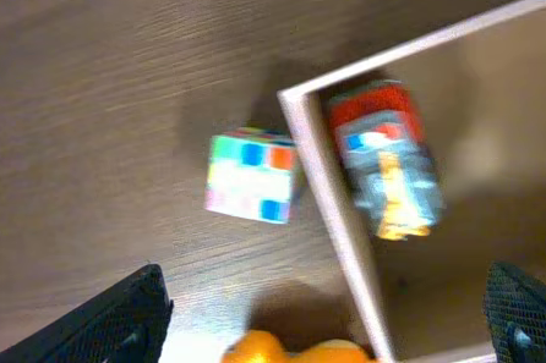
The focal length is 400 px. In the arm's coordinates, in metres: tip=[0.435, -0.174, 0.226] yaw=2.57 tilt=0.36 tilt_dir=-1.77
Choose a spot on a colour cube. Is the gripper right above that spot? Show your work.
Colour cube: at (254, 166)
Going straight down, the gripper lands at: (364, 169)
Offset right in the image ≈ -0.078 m
Offset up in the image ≈ -0.004 m
Image right, in the arm's axes = (cos(yaw), sin(yaw)) = (cos(2.57), sin(2.57)) = (-0.841, 0.541)
Image up, in the arm's axes = (-sin(yaw), cos(yaw)) = (-0.541, -0.841)
Move = offset right × image right + offset up × image up = -0.078 × (-0.841, 0.541) + (-0.004) × (-0.541, -0.841) = (0.068, -0.039) m
Goal = tip + move = (0.435, -0.174) + (0.068, -0.039) = (0.503, -0.213) m
Distance to move = √(0.068² + (-0.039)²) = 0.078 m
Lined up (within 0.02 m)? 0.078 ≥ 0.02, so no
